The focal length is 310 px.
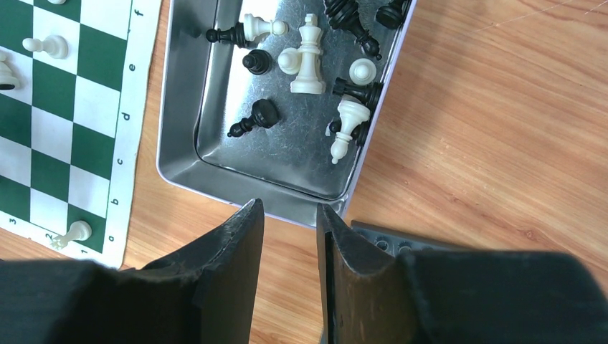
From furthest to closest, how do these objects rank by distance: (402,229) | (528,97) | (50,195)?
1. (50,195)
2. (402,229)
3. (528,97)

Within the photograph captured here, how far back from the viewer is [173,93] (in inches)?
6.90

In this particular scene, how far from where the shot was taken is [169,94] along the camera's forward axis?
172mm

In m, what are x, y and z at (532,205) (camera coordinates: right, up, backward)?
(0.151, -0.023, -0.199)

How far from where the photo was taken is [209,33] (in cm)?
18.6

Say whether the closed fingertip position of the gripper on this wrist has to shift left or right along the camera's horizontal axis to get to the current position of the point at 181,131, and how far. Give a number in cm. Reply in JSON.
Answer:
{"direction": "left", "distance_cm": 7.1}

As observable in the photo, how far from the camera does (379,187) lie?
0.698ft

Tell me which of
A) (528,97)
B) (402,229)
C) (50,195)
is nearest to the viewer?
(528,97)

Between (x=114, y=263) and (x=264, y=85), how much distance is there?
21.3cm

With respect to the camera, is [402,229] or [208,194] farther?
[402,229]

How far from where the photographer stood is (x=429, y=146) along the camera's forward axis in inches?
7.84

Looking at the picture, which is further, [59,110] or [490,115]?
[59,110]

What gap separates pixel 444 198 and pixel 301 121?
0.110 meters

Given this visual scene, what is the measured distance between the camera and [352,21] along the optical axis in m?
0.170

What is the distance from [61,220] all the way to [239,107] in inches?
7.94

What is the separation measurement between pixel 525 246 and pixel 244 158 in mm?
203

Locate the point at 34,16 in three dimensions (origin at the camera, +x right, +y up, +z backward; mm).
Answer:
(-191, 110, -219)

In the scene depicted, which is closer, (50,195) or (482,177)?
(482,177)

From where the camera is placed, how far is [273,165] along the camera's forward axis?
220 mm

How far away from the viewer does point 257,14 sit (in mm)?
193

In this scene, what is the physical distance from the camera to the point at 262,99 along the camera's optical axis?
19.7 cm

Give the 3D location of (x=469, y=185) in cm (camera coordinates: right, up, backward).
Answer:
(11.1, -1.0, -20.2)

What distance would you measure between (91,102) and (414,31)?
234mm

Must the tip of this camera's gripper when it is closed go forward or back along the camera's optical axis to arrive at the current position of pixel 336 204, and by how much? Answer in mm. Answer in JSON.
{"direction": "forward", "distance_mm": 64}

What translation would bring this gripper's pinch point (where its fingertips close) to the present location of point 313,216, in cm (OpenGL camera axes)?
(1.4, -1.0, -4.0)

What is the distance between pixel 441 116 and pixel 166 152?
0.171 meters

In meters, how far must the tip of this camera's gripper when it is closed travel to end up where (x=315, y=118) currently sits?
0.078
